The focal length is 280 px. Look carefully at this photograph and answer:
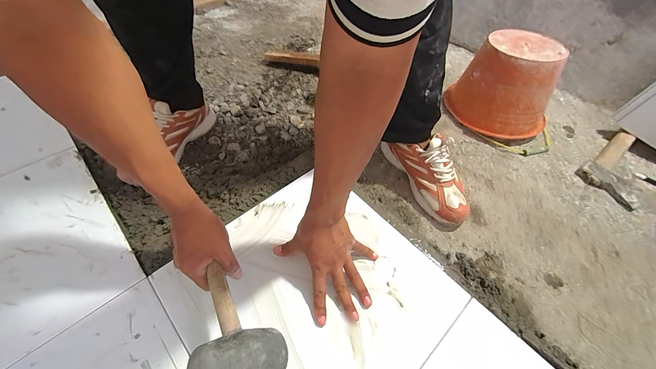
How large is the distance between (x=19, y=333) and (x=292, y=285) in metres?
0.42

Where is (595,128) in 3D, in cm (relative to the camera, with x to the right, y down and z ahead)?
(83.3, -17.5, 85.8)

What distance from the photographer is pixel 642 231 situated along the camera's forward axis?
2.067ft

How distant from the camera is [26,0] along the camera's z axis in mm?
226

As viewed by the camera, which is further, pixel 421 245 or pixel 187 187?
pixel 421 245

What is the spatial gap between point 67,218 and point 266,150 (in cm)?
41.8

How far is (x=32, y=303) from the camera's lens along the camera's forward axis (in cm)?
44.6

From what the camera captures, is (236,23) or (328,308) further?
(236,23)

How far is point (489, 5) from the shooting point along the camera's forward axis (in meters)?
0.95

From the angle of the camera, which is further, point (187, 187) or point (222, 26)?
point (222, 26)

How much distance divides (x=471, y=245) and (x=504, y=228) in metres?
0.10

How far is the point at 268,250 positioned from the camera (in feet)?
1.68

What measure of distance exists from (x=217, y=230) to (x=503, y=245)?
0.58 m

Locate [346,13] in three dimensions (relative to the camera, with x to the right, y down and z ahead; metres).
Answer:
(0.014, -0.129, 0.207)

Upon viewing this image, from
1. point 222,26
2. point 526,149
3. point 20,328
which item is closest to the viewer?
point 20,328

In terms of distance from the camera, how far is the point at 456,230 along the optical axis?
0.62 m

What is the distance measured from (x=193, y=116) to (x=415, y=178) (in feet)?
1.82

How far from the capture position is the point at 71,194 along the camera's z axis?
0.56 m

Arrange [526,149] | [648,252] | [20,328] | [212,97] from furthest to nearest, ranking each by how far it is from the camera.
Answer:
[212,97] → [526,149] → [648,252] → [20,328]

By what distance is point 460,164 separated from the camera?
73.6 centimetres

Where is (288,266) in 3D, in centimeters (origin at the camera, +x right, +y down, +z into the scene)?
(-7.2, 14.8, 49.9)

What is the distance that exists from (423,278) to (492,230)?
0.776ft

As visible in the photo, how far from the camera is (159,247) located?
0.51 meters
